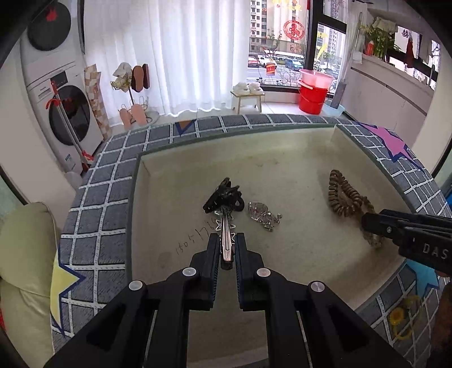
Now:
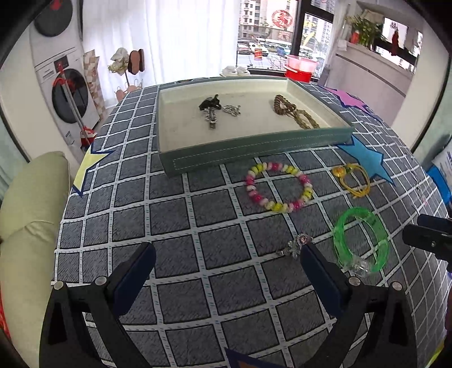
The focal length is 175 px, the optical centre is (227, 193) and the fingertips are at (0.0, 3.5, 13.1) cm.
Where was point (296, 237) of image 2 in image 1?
out of view
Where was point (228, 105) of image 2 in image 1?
[256, 204]
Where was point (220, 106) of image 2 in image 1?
[241, 203]
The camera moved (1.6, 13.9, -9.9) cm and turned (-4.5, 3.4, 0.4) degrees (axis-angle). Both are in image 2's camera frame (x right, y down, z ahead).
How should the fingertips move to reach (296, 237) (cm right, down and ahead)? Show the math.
Match in image 1: out of view, so can't triangulate
Estimated depth ≈ 14.4 cm
Right of the camera ≈ 6.1 cm
Down from the camera ≈ 4.0 cm
Offset = (right, down, depth) - fingertips = (6.1, 4.0, 14.4) - (0.0, 3.5, 13.1) = (6.1, 0.5, 1.3) cm
Would closing now pinch that exact spot? no
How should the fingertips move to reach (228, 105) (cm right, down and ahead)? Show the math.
Match in image 1: (256, 204)
Lens distortion: too large to triangulate
Estimated depth ≈ 26.0 cm
Right of the camera ≈ 0.2 cm
Down from the camera ≈ -14.3 cm
Offset = (right, down, depth) - fingertips = (0.2, -14.3, 26.0) - (0.0, 3.5, 13.1) = (0.2, -17.8, 12.9) cm
Would closing now pinch that exact spot? no
